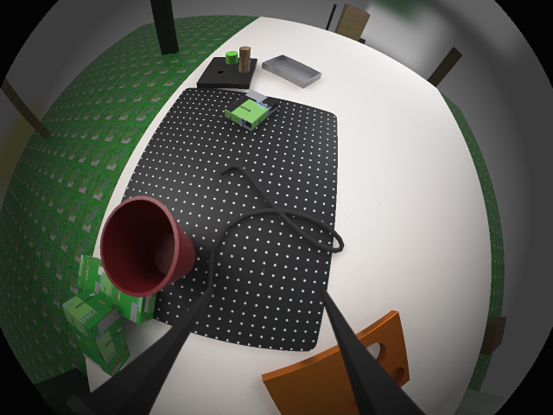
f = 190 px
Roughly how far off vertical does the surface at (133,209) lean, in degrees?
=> 8
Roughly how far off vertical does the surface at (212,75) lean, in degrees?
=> 90
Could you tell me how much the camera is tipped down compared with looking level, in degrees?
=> 70
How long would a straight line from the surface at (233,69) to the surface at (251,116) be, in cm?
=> 15
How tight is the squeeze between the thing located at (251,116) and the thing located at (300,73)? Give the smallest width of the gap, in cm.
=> 9
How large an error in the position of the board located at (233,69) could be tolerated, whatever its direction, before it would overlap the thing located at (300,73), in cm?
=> 1
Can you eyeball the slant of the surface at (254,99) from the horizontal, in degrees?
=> 0
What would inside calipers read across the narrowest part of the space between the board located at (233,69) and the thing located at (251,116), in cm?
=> 2
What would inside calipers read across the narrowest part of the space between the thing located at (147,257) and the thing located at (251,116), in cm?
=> 16
